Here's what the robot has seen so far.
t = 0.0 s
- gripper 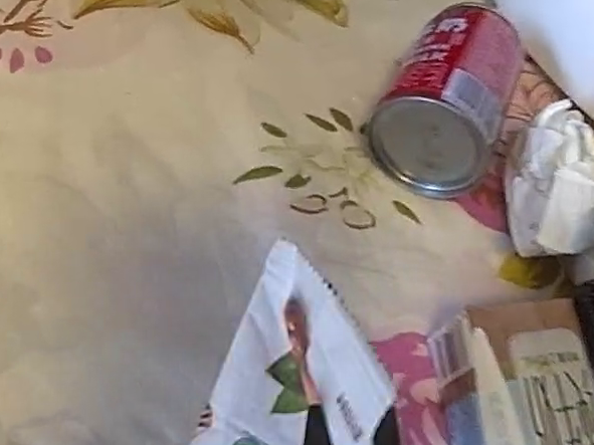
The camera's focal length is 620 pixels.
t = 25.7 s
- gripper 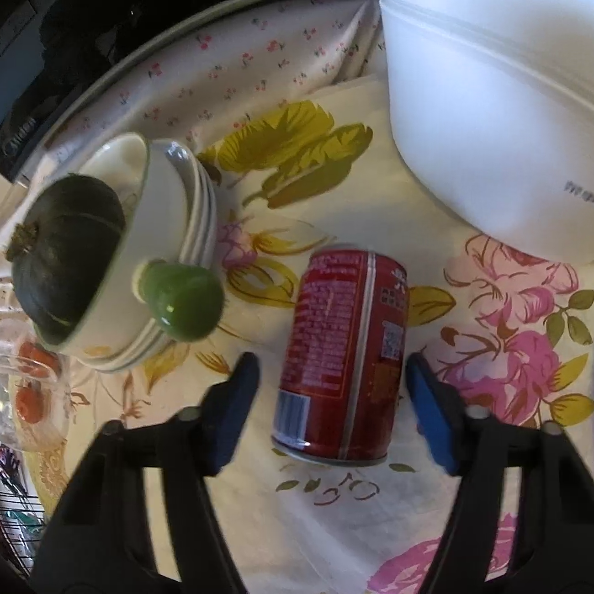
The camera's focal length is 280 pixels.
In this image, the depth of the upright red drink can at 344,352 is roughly 9.6 cm.
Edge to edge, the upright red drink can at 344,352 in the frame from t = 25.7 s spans 4.6 cm.
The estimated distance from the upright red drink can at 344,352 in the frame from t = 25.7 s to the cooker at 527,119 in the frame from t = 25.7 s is 10.6 cm.
